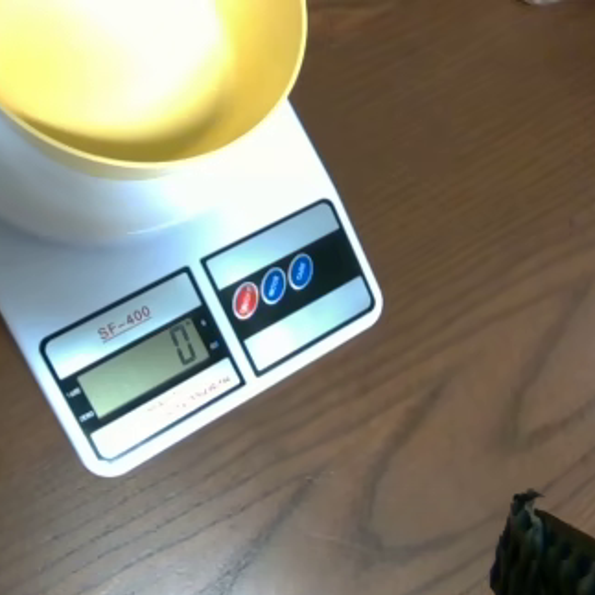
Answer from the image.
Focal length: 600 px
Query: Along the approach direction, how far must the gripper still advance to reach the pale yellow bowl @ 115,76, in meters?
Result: Still 0.172 m.
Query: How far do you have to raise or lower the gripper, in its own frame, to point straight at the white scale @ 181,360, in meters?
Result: The up/down move of the end effector in its own frame that lines it up with the white scale @ 181,360 is 0.046 m down.
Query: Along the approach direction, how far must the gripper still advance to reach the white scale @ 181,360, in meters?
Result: Still 0.143 m.
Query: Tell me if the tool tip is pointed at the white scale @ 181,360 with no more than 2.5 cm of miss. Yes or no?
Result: No.
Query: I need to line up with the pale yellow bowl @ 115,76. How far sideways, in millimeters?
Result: Roughly 39 mm to the left for the pale yellow bowl @ 115,76.
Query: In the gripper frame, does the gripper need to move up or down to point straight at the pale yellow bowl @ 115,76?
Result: In the gripper frame, pointing straight at the pale yellow bowl @ 115,76 requires the gripper to move up.
